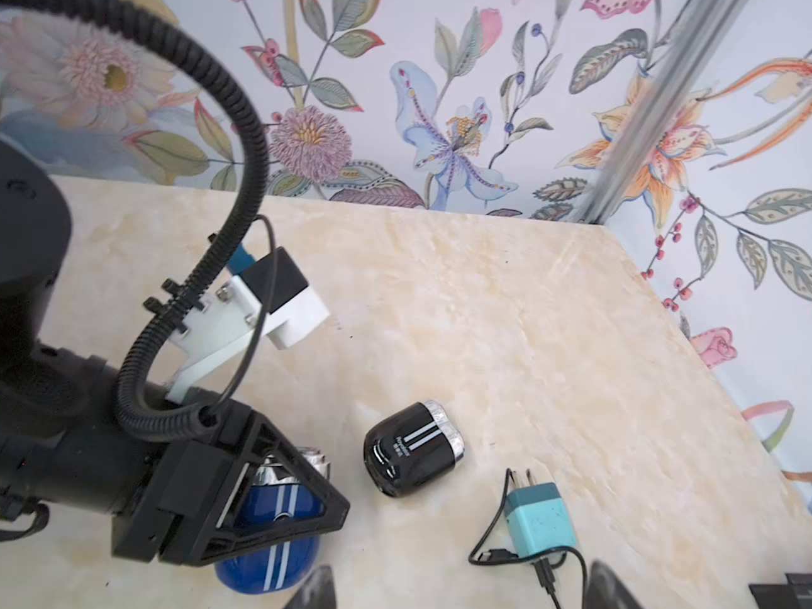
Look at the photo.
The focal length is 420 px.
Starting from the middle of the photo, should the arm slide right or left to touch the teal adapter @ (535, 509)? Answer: Right
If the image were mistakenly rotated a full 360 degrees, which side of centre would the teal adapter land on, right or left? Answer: Right
